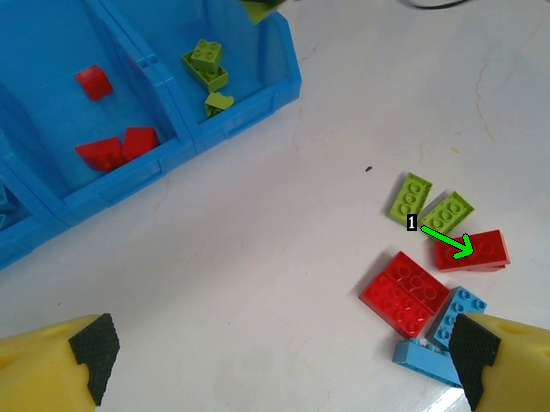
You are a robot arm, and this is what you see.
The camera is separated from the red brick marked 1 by 0.35 m.
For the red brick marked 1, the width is 0.03 m.
